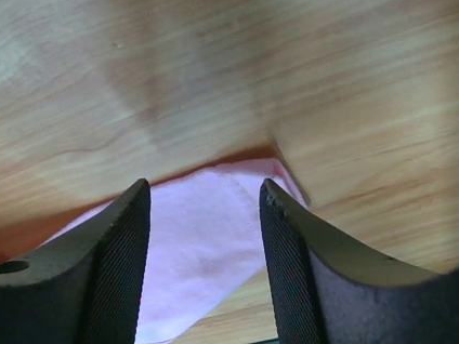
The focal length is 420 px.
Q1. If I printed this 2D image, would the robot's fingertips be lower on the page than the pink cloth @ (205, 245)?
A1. Nope.

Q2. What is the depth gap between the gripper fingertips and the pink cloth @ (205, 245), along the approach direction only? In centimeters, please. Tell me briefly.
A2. The approach depth from the fingertips to the pink cloth @ (205, 245) is about 1 centimeter.

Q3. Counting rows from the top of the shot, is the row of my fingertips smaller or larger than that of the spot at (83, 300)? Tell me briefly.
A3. The row number is smaller for the fingertips.

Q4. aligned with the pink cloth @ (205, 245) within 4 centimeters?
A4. Nope.

